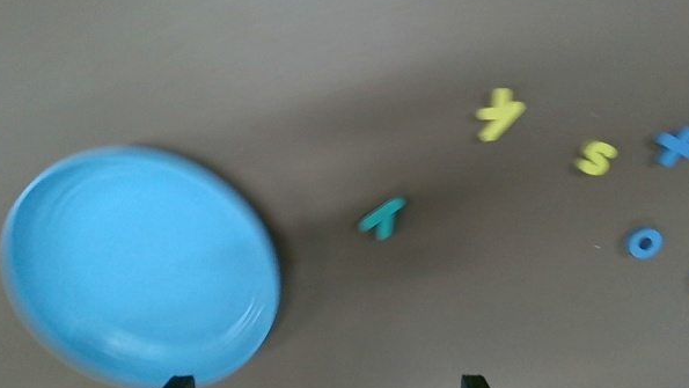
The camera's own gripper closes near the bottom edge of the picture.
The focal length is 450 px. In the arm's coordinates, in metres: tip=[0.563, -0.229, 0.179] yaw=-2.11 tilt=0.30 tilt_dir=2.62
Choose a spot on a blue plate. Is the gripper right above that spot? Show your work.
Blue plate: pixel (136, 262)
Spot straight below the gripper: (341, 202)
Offset right in the picture ≈ -0.160 m
Offset up in the picture ≈ -0.042 m
Picture right, in the arm's axes = (cos(yaw), sin(yaw)) = (cos(-2.11), sin(-2.11)) = (-0.513, -0.858)
Picture up, in the arm's axes = (-sin(yaw), cos(yaw)) = (0.858, -0.513)
Move = offset right × picture right + offset up × picture up = -0.160 × (-0.513, -0.858) + (-0.042) × (0.858, -0.513) = (0.046, 0.159) m
Target = tip + move = (0.563, -0.229) + (0.046, 0.159) = (0.609, -0.070) m
Distance to move = √(0.046² + 0.159²) = 0.166 m
Lined up (within 0.02 m)? 0.166 ≥ 0.02, so no
